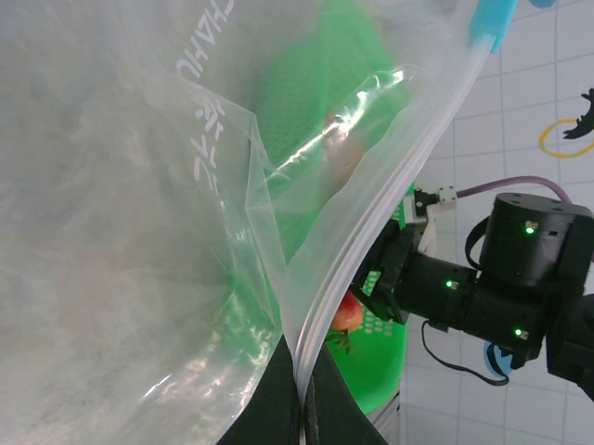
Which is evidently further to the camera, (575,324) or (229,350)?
(229,350)

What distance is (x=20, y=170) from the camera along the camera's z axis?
0.636 ft

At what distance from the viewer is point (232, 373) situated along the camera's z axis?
327 millimetres

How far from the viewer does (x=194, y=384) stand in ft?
0.960

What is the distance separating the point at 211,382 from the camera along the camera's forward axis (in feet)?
1.008

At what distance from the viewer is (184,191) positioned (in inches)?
11.32

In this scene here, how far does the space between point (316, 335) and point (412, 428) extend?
0.792 m

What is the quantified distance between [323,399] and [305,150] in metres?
0.298

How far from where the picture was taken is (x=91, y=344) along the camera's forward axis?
224 mm

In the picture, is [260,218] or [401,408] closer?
[260,218]

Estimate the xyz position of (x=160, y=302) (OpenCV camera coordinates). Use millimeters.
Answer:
(-100, 58, 267)

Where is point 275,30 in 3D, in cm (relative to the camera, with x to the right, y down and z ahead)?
(-2.2, -20.7, 38.5)

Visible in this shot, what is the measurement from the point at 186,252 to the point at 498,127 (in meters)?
0.625

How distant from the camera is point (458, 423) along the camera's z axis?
68.9 centimetres

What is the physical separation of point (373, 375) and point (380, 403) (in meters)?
0.042

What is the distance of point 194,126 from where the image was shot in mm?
297

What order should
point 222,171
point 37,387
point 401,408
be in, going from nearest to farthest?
point 37,387 → point 222,171 → point 401,408

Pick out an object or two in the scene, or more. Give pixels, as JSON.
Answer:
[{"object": "zipper", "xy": [352, 245]}]
